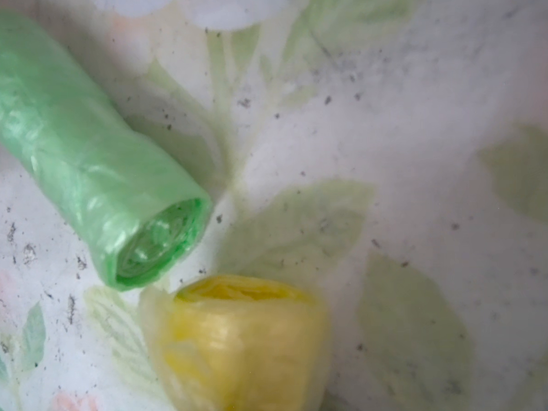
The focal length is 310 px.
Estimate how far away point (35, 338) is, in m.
0.152
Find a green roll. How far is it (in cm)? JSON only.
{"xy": [126, 196], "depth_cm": 8.1}
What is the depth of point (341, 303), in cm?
8.8
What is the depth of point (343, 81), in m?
0.084
